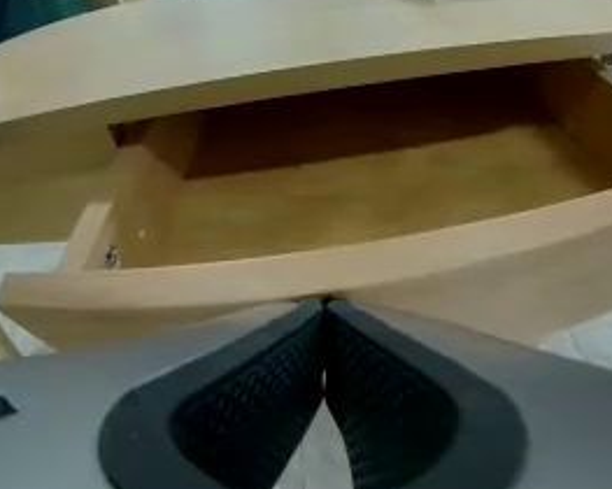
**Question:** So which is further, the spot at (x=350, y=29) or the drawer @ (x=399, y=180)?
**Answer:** The drawer @ (x=399, y=180), I'd say.

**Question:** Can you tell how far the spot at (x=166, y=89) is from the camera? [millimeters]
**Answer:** 156 millimeters or so.

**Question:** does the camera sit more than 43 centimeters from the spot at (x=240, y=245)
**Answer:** no

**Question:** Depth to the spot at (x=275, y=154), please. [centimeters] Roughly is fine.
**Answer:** Roughly 27 centimeters.

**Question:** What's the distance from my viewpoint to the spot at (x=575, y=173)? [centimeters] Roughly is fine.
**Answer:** Its depth is about 21 centimeters.

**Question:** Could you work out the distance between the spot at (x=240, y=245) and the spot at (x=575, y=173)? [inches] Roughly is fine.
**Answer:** Roughly 9 inches in a straight line.

